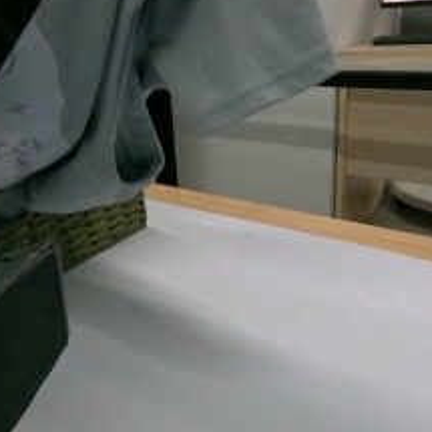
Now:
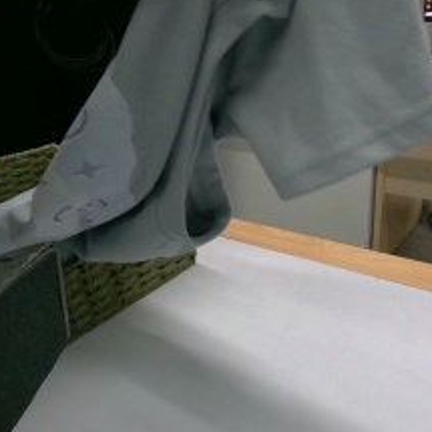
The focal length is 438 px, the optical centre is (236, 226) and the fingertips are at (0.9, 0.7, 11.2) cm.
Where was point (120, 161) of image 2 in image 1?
[49, 102]
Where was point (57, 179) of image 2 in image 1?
out of view
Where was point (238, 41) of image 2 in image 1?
out of view
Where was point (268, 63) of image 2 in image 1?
[184, 17]
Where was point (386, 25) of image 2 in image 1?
out of view
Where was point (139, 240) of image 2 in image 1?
[76, 183]
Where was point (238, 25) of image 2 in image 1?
out of view
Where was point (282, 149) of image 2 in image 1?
[196, 94]
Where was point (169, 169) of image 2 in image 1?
[97, 113]
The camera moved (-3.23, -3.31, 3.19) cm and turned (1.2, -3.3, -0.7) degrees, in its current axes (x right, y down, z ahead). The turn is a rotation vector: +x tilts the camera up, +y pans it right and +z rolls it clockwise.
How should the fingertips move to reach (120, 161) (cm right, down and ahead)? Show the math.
In image 1: (49, 102)
Lens distortion: small
Corrected for the turn = (49, 102) rotated by (-1.2, 3.3, 0.7) degrees = (81, 112)
Parallax in y = 112 - 161 = -49 px
Pixels from centre = 112 - 226 = -114 px
Depth = (focal length * move down - pixels from centre * move ahead) / parallax = (438 * (-3.31) - (-114) * 3.19) / (-49) = (-1449.78 - (-363.66)) / (-49) = -1086.12 / (-49) = 22.2 cm
Right of the camera = (x - centre x) * depth / focal length = (120 - 236) * 22.2 / 438 = -5.9 cm
Down from the camera = (y - centre y) * depth / focal length = (161 - 226) * 22.2 / 438 = -3.3 cm
From the fingertips = (right, down, depth) - fingertips = (-5.9, -3.3, 22.2) - (0.9, 0.7, 11.2) = (-6.8, -4.0, 11.0) cm
Is that point where the fingertips would close? no
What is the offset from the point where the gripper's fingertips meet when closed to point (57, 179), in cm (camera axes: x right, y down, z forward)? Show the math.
In image 1: out of view, so can't triangulate
Depth ≈ 21.8 cm
Right of the camera = (x - centre x) * depth / focal length = (57 - 236) * 21.8 / 438 = -8.9 cm
Down from the camera = (y - centre y) * depth / focal length = (179 - 226) * 21.8 / 438 = -2.3 cm
From the fingertips = (right, down, depth) - fingertips = (-8.9, -2.3, 21.8) - (0.9, 0.7, 11.2) = (-9.8, -3.0, 10.6) cm
Is that point where the fingertips would close? no
